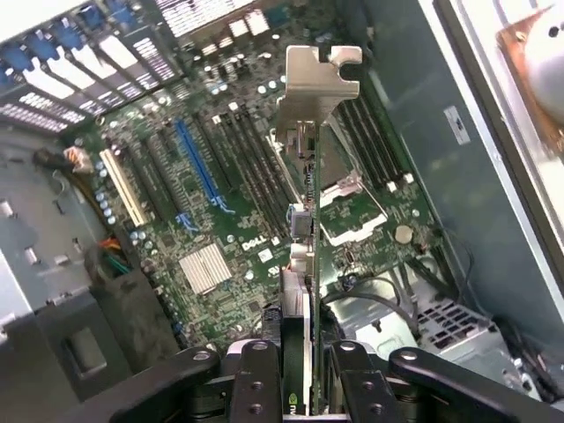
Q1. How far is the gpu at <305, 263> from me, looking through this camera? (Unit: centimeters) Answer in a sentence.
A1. In camera coordinates, the gpu at <305, 263> has a depth of 15.3 centimeters.

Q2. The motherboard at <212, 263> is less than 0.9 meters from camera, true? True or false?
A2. True.

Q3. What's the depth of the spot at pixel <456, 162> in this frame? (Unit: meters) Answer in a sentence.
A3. From the viewpoint of this photo, the spot at pixel <456, 162> is 0.290 meters away.

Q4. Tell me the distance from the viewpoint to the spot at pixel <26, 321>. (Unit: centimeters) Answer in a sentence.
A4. Relative to the camera, the spot at pixel <26, 321> sits at a depth of 22.8 centimeters.

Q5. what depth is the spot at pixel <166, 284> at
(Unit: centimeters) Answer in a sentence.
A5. Along the camera's viewing axis, the spot at pixel <166, 284> is 37.6 centimeters out.

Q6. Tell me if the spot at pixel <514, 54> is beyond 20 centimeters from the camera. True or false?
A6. True.

